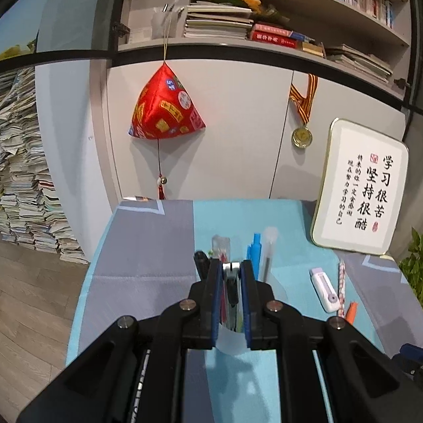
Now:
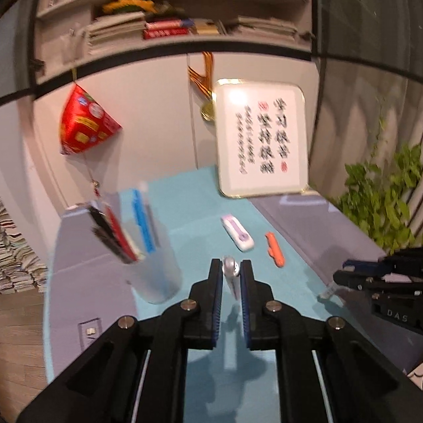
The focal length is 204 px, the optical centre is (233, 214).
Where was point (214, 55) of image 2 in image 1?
[318, 79]
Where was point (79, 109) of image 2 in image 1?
[166, 92]
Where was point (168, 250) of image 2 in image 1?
hidden
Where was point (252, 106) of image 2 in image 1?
[364, 156]
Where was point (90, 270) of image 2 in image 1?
[147, 291]
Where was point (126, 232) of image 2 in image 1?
hidden
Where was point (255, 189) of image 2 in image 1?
[344, 243]
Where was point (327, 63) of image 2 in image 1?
[413, 116]
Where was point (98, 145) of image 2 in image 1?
[175, 138]
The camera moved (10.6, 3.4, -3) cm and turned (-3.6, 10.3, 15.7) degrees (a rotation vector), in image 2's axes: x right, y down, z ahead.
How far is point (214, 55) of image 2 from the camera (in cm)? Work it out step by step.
Match in image 1: (318, 79)
Lens distortion: too large to triangulate
Estimated depth ≈ 49.1 cm
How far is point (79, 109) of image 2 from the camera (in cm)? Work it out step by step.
Match in image 1: (166, 92)
Lens distortion: too large to triangulate
Estimated depth ≈ 35.0 cm
